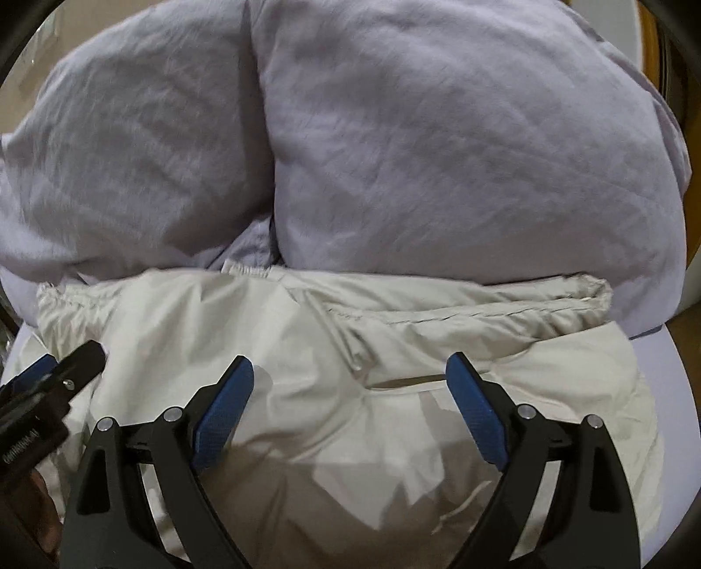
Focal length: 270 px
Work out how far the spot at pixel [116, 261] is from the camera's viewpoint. Approx. 190 millimetres
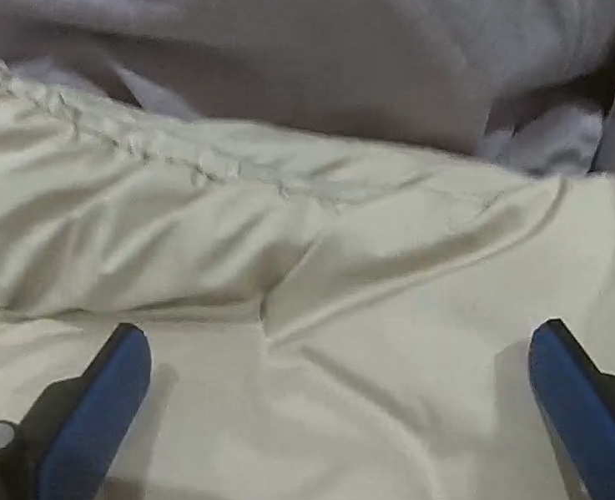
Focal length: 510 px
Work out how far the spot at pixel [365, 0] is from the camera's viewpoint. Approx. 143 millimetres
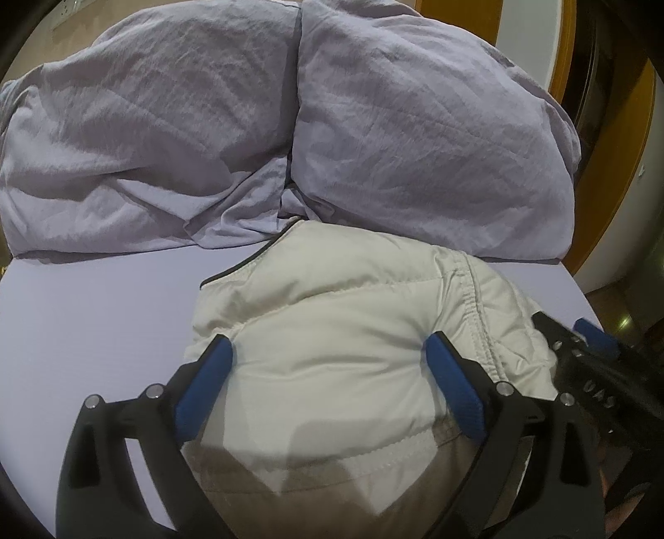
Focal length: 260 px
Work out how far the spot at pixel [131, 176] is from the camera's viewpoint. Approx. 218 millimetres
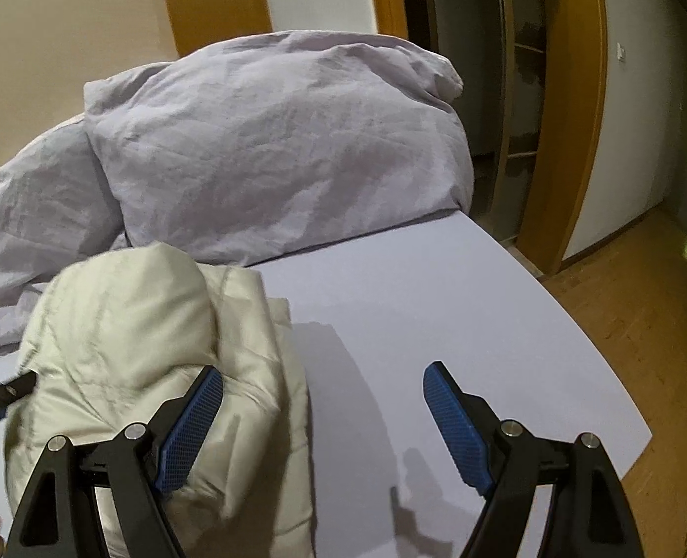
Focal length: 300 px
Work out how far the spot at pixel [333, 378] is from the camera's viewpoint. Approx. 288 millimetres
